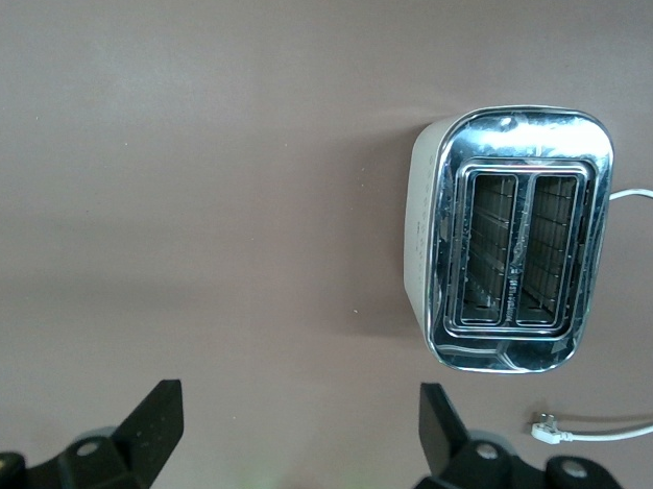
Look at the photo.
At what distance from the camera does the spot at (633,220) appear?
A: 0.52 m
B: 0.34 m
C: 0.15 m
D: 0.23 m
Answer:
A
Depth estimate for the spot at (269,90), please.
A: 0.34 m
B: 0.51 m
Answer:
B
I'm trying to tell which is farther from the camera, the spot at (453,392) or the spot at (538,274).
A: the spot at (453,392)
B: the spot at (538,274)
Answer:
A
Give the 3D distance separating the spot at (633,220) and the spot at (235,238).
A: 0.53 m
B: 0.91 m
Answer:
A
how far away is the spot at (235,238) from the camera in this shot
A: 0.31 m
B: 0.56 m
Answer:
B
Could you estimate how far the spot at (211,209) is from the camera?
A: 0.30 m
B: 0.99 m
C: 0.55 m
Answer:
C
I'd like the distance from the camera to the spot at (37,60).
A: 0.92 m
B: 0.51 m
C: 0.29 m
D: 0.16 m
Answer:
B
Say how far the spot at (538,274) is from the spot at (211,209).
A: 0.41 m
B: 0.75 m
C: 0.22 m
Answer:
A
